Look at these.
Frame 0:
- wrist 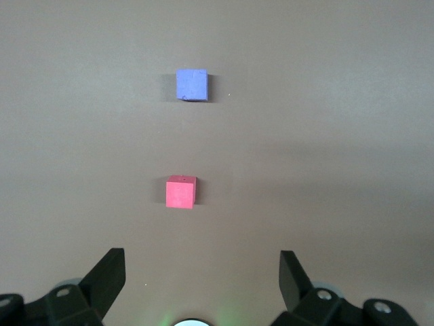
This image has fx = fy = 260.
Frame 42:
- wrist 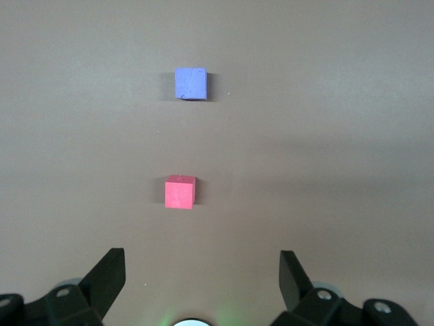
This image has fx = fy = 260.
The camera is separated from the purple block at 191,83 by 526 mm.
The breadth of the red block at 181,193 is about 66 mm.
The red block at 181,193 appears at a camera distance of 575 mm.
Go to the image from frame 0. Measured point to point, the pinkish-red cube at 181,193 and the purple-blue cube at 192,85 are 231 mm apart.
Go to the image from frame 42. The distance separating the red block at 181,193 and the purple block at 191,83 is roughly 232 mm.
